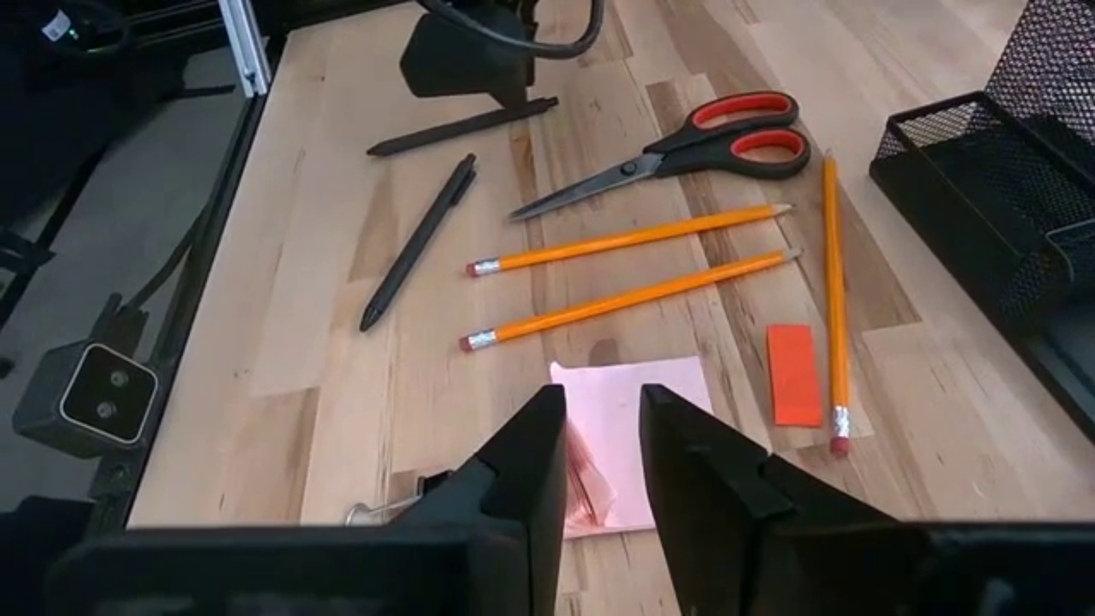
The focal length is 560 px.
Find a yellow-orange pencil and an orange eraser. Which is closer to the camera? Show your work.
Yellow-orange pencil: pixel (770, 259), depth ≈ 29.3 cm
Orange eraser: pixel (793, 368), depth ≈ 25.8 cm
Depths: 25.8 < 29.3
Closer to the camera: orange eraser
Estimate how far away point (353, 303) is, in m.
0.333
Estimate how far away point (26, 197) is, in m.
2.050
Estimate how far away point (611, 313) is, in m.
0.296
